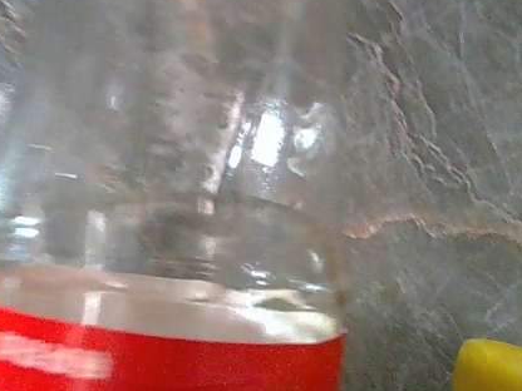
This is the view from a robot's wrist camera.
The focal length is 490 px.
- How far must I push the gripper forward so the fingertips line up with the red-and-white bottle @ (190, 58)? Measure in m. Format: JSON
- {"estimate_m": 0.05}
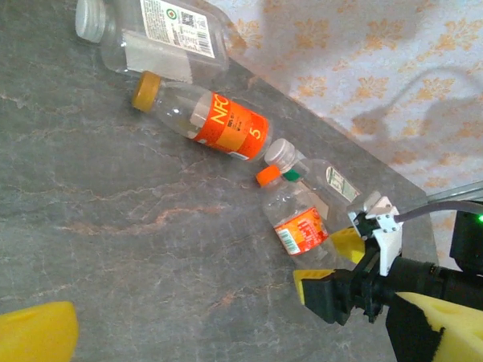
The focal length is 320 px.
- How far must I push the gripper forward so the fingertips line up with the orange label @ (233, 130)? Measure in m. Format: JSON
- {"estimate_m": 0.27}
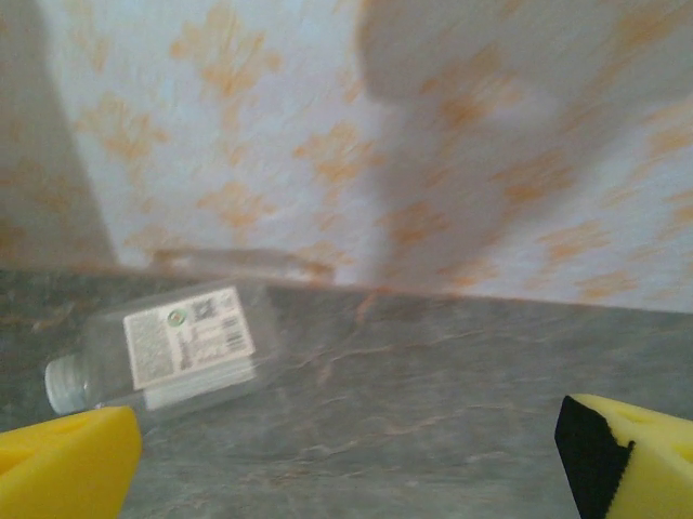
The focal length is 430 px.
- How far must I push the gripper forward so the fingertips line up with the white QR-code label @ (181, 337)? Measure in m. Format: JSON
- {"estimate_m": 0.19}
